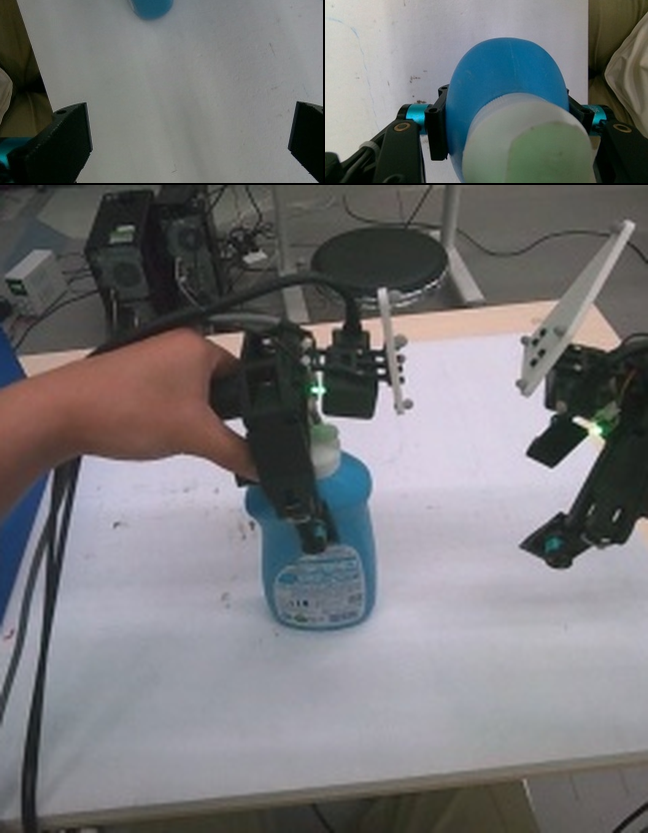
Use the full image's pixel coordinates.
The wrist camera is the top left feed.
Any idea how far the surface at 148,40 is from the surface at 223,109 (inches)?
4.2in
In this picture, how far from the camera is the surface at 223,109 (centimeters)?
21.7cm
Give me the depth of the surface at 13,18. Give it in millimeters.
389mm
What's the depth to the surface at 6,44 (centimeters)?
39.3cm
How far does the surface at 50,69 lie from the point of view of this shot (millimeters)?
240mm
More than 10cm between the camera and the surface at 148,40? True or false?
true
